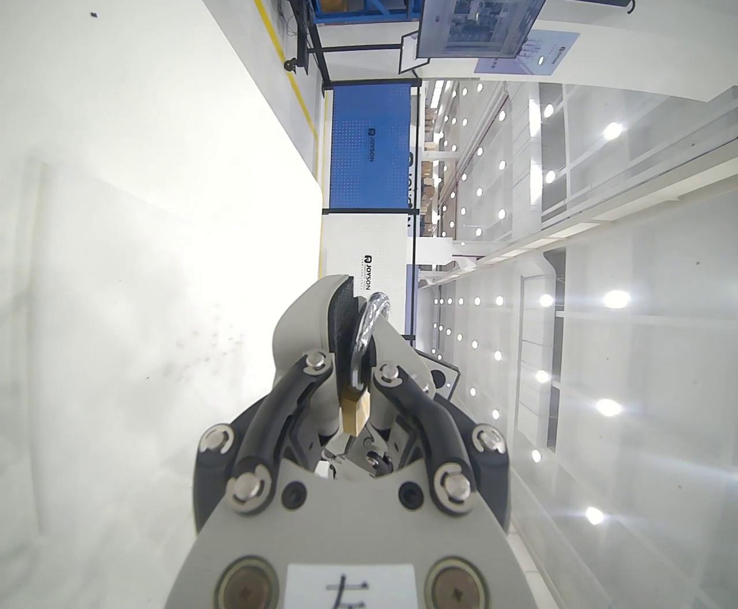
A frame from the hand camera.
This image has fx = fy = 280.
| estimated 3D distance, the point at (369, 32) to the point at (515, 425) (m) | 6.07 |
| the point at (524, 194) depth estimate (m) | 4.48 |
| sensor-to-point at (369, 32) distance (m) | 2.33 |
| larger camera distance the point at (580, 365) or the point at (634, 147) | point at (580, 365) |
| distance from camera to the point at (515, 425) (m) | 4.98 |
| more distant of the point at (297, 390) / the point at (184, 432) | point at (184, 432) |
